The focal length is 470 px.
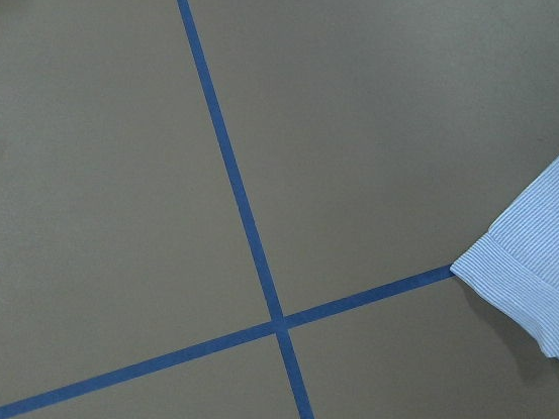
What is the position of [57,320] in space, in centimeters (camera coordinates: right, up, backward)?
(-18.0, -9.0, -38.1)

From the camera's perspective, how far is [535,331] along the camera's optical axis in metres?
0.355

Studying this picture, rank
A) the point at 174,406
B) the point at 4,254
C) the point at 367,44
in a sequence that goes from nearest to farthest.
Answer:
the point at 174,406 → the point at 4,254 → the point at 367,44

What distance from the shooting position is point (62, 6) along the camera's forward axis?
1.501ft

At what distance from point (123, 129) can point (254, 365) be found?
234mm

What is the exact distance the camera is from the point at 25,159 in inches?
16.45

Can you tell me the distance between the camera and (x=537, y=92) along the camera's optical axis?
0.410 m

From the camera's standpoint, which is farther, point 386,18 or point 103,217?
point 386,18

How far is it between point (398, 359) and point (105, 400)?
0.227 m

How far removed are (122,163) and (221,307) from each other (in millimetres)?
155

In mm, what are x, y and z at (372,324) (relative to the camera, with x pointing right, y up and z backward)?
(72, -90, -368)

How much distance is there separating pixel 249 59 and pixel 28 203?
9.19 inches

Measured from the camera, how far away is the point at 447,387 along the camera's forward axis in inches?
13.93

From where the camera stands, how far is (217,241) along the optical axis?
0.390 metres

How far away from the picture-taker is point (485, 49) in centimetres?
42.3

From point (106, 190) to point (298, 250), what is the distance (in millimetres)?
174

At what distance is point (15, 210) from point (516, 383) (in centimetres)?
42.9

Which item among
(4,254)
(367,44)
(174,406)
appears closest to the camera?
(174,406)

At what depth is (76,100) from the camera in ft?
1.412

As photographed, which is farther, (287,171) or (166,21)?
(166,21)

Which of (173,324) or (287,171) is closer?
(173,324)

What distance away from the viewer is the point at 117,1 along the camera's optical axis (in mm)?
456

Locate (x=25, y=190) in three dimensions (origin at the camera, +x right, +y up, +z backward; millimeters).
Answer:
(-222, 17, -410)
